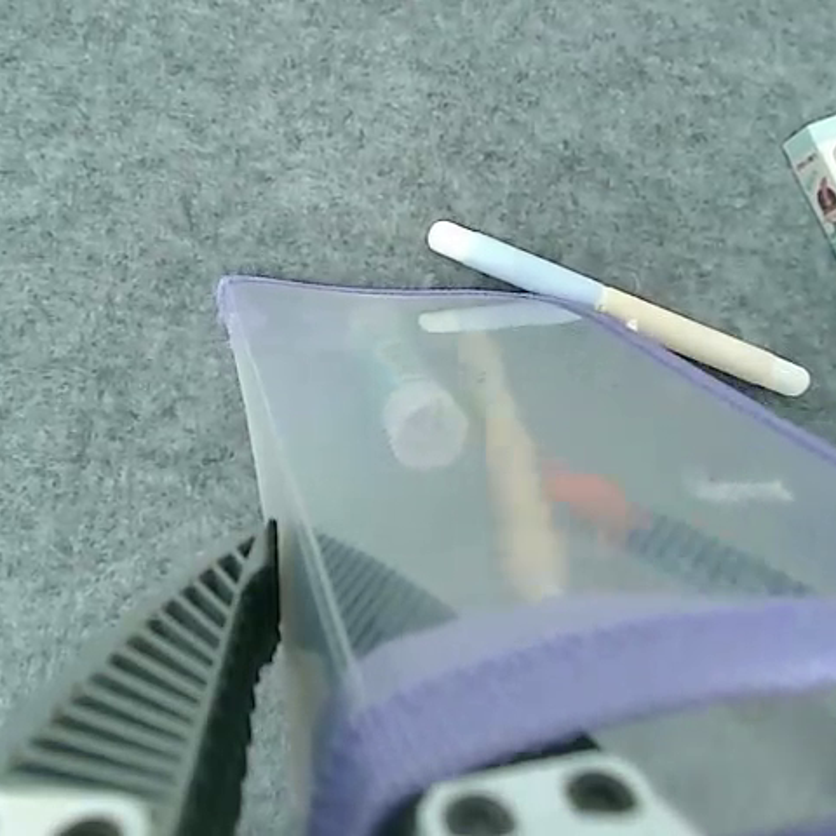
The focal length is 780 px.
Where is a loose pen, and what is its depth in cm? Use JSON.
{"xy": [610, 305], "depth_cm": 27.2}
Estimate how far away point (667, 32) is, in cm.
30.0
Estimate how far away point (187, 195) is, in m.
0.274
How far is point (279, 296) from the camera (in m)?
0.263
